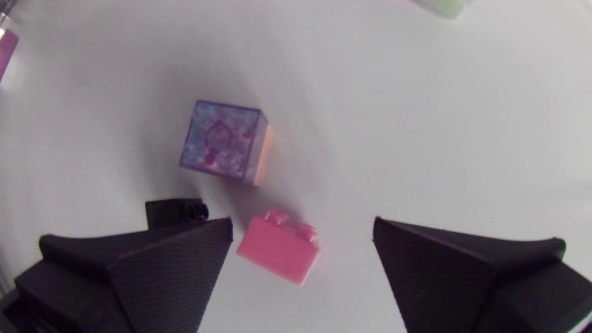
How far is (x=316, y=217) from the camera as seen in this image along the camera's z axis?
5.32 inches

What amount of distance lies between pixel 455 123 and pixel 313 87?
0.092 meters

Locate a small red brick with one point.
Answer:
[279, 248]

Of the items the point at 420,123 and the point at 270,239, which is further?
the point at 420,123

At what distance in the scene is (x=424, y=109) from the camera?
0.139 metres

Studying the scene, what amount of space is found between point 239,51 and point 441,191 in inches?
5.98

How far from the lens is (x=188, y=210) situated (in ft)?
0.379

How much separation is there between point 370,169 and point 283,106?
6.1 centimetres

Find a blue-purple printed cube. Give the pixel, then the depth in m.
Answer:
(224,138), 0.104 m

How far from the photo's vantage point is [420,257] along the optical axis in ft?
0.224

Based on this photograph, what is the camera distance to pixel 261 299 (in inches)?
5.17

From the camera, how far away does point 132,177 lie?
14.4 cm

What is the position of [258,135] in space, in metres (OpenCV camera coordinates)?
(-0.016, -0.013, 0.109)

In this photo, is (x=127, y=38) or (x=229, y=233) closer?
(x=229, y=233)

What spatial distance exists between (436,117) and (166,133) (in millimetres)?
168

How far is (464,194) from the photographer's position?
5.16 inches

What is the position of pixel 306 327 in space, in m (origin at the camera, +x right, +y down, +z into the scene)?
(0.005, 0.094, 0.128)

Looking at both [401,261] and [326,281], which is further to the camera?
[326,281]

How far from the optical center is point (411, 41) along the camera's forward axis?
14.4 centimetres
